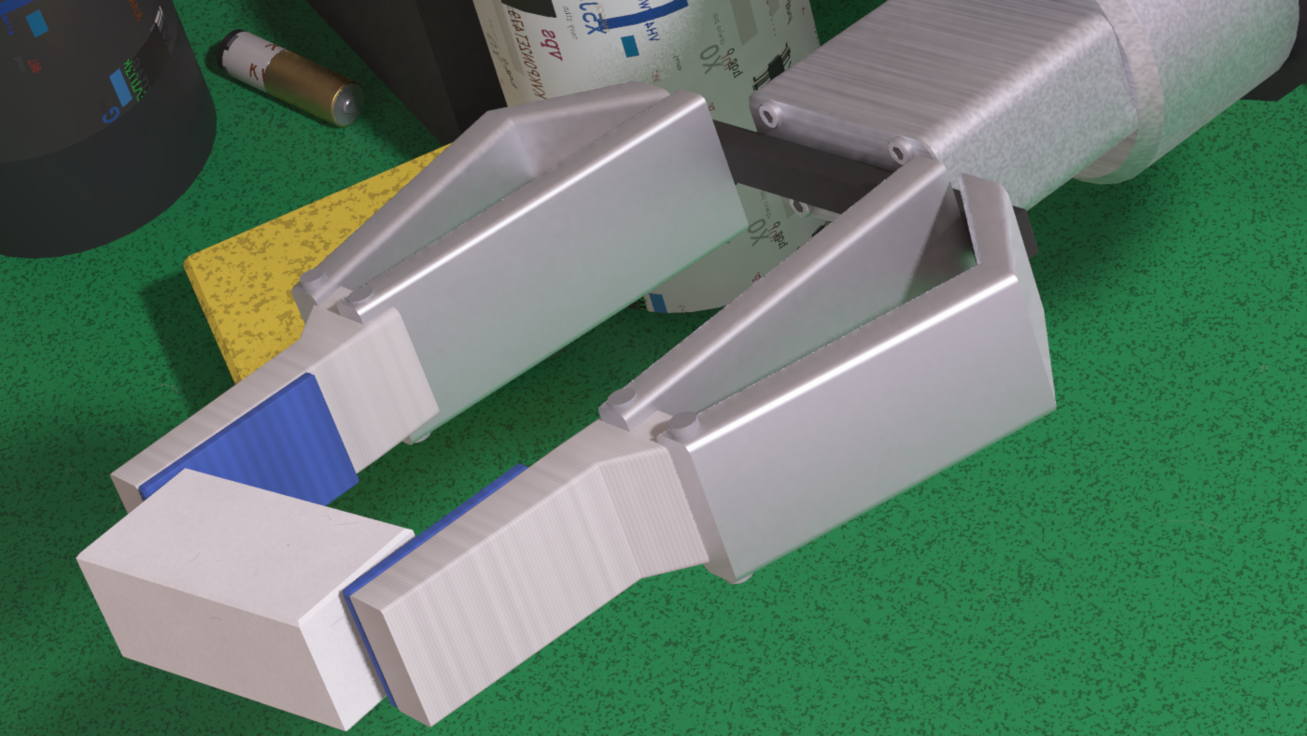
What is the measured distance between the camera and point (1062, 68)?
0.615m

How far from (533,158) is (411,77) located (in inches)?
16.42

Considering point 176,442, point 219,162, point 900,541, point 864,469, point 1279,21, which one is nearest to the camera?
point 864,469

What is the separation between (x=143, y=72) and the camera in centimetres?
106.0

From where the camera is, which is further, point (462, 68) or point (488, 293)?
point (462, 68)

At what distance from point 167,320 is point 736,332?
0.514 meters

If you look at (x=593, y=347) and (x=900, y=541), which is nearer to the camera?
(x=900, y=541)

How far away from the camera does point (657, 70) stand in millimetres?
941

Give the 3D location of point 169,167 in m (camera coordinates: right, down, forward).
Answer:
(-0.142, -0.059, 1.082)

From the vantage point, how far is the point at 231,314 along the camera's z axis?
995mm

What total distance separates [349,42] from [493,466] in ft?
0.600

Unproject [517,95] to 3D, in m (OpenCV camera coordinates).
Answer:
(-0.036, -0.072, 0.970)

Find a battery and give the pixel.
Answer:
(290, 77)

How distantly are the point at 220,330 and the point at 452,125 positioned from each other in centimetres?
10.6

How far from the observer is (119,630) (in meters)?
0.582

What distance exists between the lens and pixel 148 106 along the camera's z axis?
106.6cm

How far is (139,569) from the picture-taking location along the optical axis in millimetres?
567

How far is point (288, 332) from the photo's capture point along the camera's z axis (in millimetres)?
986
